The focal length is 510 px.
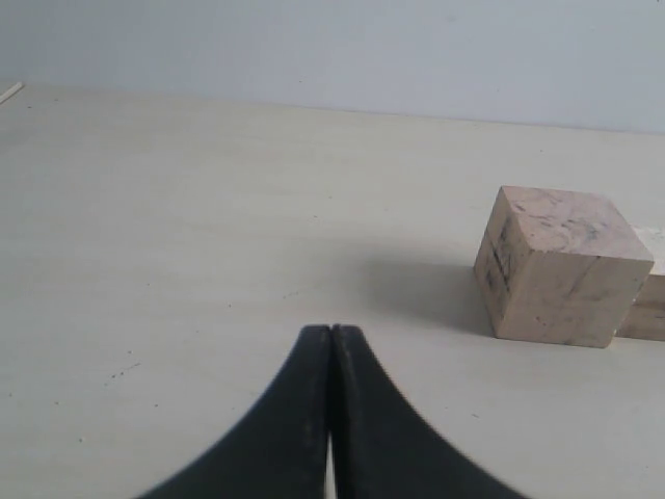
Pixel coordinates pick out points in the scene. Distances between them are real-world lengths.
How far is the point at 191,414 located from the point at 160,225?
19.4 cm

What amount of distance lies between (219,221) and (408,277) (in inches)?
6.73

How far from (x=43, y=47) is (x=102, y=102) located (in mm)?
102

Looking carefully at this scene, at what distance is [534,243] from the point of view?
31.0 cm

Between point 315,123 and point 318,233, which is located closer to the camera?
point 318,233

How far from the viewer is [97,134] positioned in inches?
22.43

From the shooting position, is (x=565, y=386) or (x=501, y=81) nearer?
(x=565, y=386)

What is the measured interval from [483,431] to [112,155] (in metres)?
0.438

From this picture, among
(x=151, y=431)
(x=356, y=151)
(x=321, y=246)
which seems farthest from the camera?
(x=356, y=151)

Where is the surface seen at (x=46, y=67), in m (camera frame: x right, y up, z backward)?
(-0.362, 0.203, -0.659)

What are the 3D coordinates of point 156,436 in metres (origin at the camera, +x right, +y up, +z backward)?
(-0.095, -0.115, -0.282)

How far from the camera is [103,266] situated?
15.47 inches

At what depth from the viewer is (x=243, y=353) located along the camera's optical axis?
1.088 feet

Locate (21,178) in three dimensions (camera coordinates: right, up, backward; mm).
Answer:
(-291, 45, -486)

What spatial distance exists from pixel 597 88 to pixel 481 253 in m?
0.381

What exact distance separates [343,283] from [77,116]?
409 millimetres

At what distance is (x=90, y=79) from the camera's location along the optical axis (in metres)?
0.664

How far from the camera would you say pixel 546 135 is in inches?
25.61

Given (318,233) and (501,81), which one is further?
(501,81)

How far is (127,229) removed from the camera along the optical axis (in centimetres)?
43.1

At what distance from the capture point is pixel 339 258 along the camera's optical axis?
41.4 centimetres

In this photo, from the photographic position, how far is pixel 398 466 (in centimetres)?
6.6

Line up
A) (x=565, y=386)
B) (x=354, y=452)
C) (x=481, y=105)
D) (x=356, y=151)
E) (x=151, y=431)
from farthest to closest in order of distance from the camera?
(x=481, y=105) > (x=356, y=151) > (x=565, y=386) > (x=151, y=431) > (x=354, y=452)
